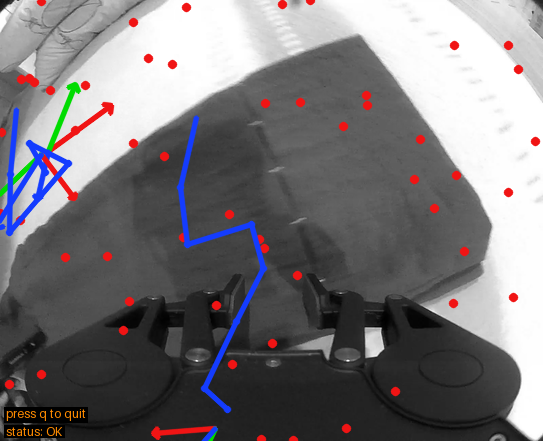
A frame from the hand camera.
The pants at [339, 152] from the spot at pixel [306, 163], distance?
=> Approx. 2.5 cm
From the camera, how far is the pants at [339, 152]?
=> Approx. 16.7 cm
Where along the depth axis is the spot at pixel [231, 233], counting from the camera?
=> Approx. 18.1 cm
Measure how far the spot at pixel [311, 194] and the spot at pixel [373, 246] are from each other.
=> Approx. 5.4 cm
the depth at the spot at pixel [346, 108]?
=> Approx. 16.9 cm
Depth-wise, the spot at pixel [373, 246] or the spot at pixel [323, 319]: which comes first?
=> The spot at pixel [323, 319]
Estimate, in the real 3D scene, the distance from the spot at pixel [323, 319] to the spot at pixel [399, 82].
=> Approx. 19.3 cm
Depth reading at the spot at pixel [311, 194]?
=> Approx. 16.9 cm
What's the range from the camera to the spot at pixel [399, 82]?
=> Approx. 16.5 cm
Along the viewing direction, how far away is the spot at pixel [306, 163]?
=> Approx. 17.2 cm
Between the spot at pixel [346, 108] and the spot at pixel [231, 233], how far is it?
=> Approx. 12.8 cm
